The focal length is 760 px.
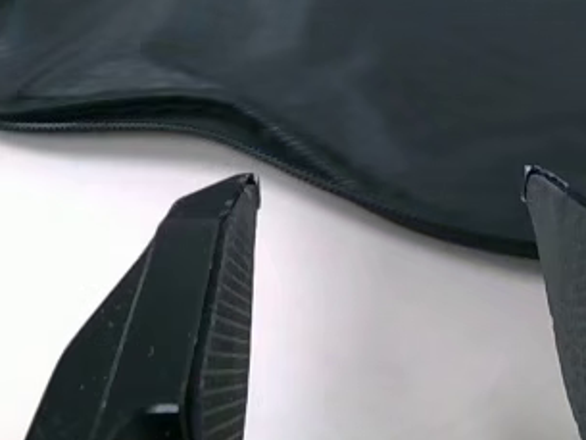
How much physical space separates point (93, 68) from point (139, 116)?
2.5 centimetres

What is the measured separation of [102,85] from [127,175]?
0.087ft

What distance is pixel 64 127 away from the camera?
0.663ft

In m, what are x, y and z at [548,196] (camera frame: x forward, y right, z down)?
(0.095, 0.032, -0.003)

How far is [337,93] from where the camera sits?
0.613 ft

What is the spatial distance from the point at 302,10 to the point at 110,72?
0.06m

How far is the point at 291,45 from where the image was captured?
0.20 m

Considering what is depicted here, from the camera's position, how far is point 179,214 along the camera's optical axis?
0.277 feet

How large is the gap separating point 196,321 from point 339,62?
0.13 metres

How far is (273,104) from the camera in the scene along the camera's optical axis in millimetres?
187

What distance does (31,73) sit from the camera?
212 mm

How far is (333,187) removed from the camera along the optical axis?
0.17 m

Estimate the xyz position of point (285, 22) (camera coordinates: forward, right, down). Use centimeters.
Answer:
(20.3, -0.2, -5.4)

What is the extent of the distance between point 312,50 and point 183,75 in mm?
34

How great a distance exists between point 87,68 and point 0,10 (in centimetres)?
4.6

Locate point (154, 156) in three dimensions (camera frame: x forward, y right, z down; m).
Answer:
(0.198, -0.036, -0.017)

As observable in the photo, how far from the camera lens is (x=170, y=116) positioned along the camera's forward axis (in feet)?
0.63

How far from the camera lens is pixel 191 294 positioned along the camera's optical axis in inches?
2.85
